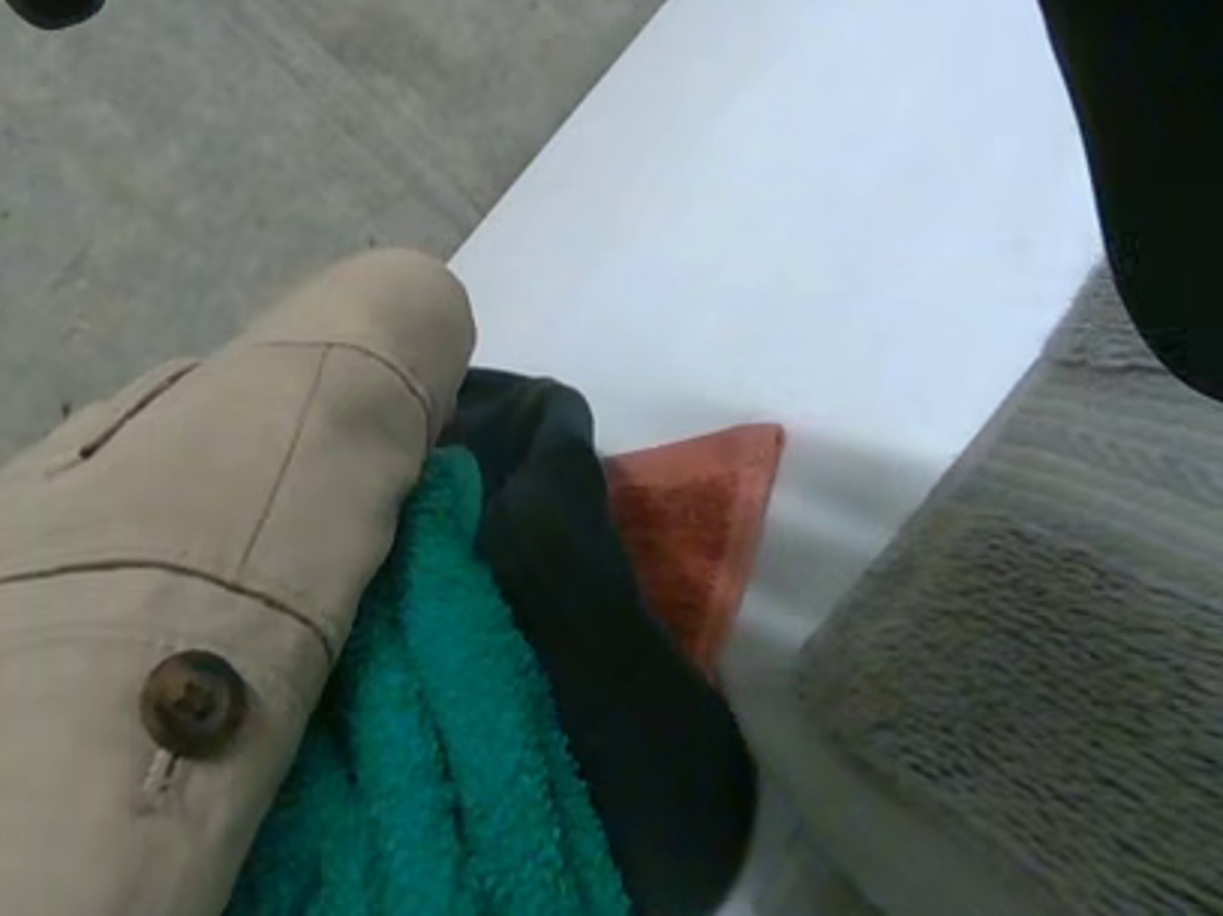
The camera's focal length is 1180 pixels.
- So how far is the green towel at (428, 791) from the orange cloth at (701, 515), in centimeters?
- 12.1 cm.
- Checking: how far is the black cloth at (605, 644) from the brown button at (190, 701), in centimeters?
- 7.8 cm.
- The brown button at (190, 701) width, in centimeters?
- 1.4 cm.
